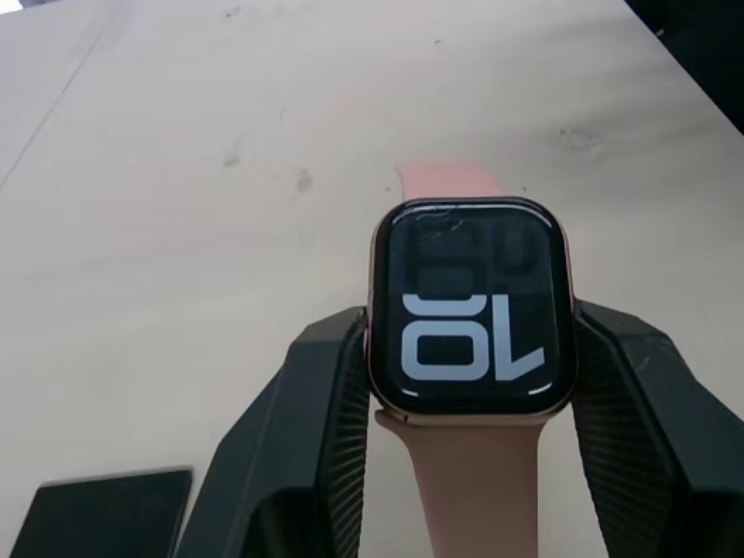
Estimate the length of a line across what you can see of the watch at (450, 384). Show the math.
Actual size ≈ 3.1 cm
Opposite edges: (372, 384), (572, 384)
Size in the image = 572 - 372 = 200 px
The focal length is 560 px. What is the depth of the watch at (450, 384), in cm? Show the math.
Depth = focal length · actual size / size in the image = 560 · 3.1 / 200 = 8.7 cm
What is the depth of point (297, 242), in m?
0.281
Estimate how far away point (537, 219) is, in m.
0.100
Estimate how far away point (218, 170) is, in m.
0.338
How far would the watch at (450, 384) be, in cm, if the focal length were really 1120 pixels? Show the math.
Depth = focal length · actual size / size in the image = 1120 · 3.1 / 200 = 17.4 cm
